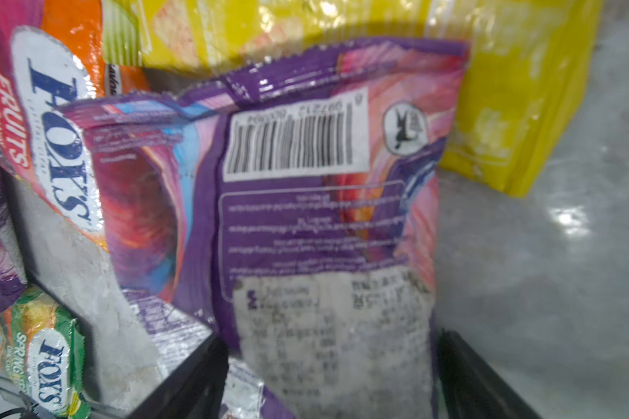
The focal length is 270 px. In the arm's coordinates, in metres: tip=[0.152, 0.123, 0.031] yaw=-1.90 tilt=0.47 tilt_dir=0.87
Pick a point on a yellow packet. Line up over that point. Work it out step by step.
Yellow packet: pixel (203, 13)
Going straight down, the gripper lands at: (351, 309)
Gap right in the picture ≈ -0.037 m
Gap up in the picture ≈ 0.099 m
Picture right, in the arm's axes = (cos(yaw), sin(yaw)) = (cos(-1.90), sin(-1.90)) = (-0.323, -0.946)
Picture up, in the arm's axes = (-sin(yaw), cos(yaw)) = (0.946, -0.323)
Move = gap right * picture right + gap up * picture up = -0.037 * (-0.323, -0.946) + 0.099 * (0.946, -0.323) = (0.106, 0.003) m
Goal = tip + move = (0.152, 0.123) + (0.106, 0.003) = (0.258, 0.126) m
Length of the move = sqrt(0.106^2 + 0.003^2) = 0.106 m
Lined up already (within 0.02 m)? 0.106 >= 0.02, so no
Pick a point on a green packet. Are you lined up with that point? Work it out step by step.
Green packet: pixel (31, 340)
Going straight down, the gripper lands at: (351, 309)
Gap right in the picture ≈ -0.296 m
Gap up in the picture ≈ -0.115 m
Picture right, in the arm's axes = (cos(yaw), sin(yaw)) = (cos(-1.90), sin(-1.90)) = (-0.323, -0.946)
Picture up, in the arm's axes = (-sin(yaw), cos(yaw)) = (0.946, -0.323)
Move = gap right * picture right + gap up * picture up = -0.296 * (-0.323, -0.946) + (-0.115) * (0.946, -0.323) = (-0.013, 0.317) m
Goal = tip + move = (0.152, 0.123) + (-0.013, 0.317) = (0.139, 0.440) m
Length of the move = sqrt((-0.013)^2 + 0.317^2) = 0.317 m
Lined up (within 0.02 m)? 0.317 >= 0.02, so no
